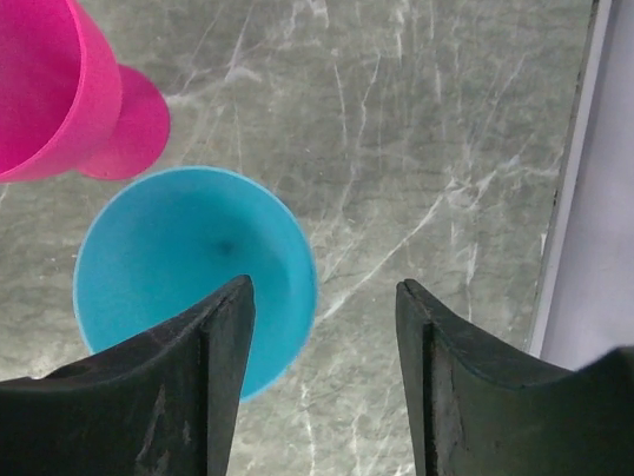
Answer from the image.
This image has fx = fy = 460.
Input: The spot at pixel (314, 167): more than 10 cm from the lens or not? Answer yes or no.
Output: yes
Input: How far from the spot at pixel (314, 167) is the spot at pixel (237, 187)?
Output: 15.8 cm
Input: Would you say the spot at pixel (166, 7) sits under 20 cm away from the camera? Answer yes or no.
Output: no
Input: What is the depth value of the spot at pixel (403, 125)?
Output: 32.9 cm
Input: What depth would a depth sensor at the camera report for the spot at pixel (237, 187)?
Output: 17.2 cm
Input: please estimate depth for the spot at pixel (78, 235)
Output: 31.1 cm
Input: What distance is the spot at pixel (462, 302) from the camera at?
Output: 35.0 cm
Input: What's the depth of the spot at pixel (195, 138) in this frame?
Output: 31.3 cm
